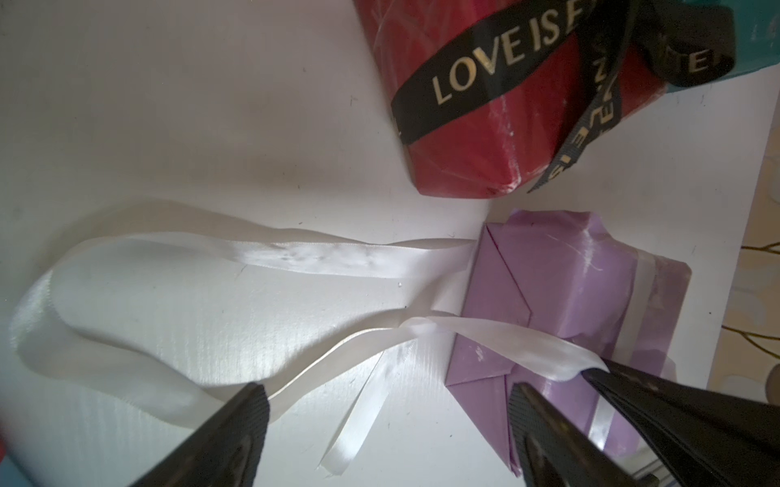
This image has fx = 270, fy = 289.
Q: Estimate how far from the lens the white ribbon @ <118, 371> is. I need it in centimeters. No need to be exact. Tell me briefly.
A: 13 cm or so.
Q: From the jaws, how far left or right is the white ribbon @ <118, 371>? I need it in centimeters. No need to be exact. Tell me briefly.
A: 13 cm to the left, approximately.
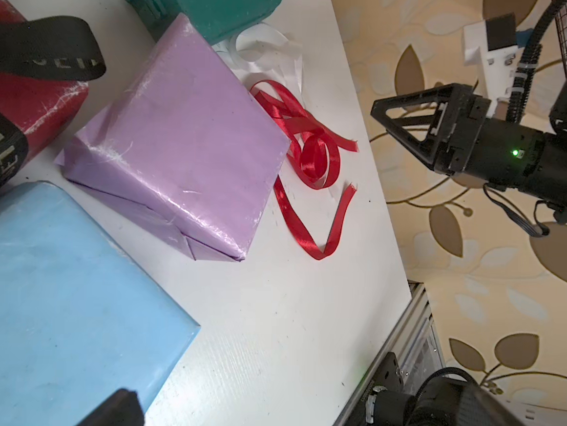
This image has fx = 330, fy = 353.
Q: Estimate how far from the lens the red ribbon is. I need it in centimeters. No need to be exact. Tell me briefly.
A: 47 cm or so.
Q: From the jaws, how far left or right is the dark red box @ <24, 103>? I need it in centimeters. No need to be exact. Tell me briefly.
A: 15 cm to the left, approximately.
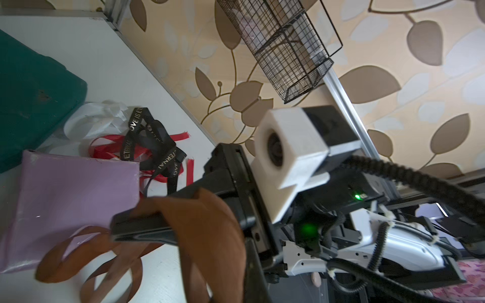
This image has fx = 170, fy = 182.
Q: Estimate how far from the lens the black ribbon is. I need it in centimeters. No need to be exact. Tell me briefly.
A: 41 cm or so.
Q: From the jaws, how far left or right is the lilac box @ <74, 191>? I need it in centimeters. No need to be exact. Tell me briefly.
A: 24 cm to the left, approximately.
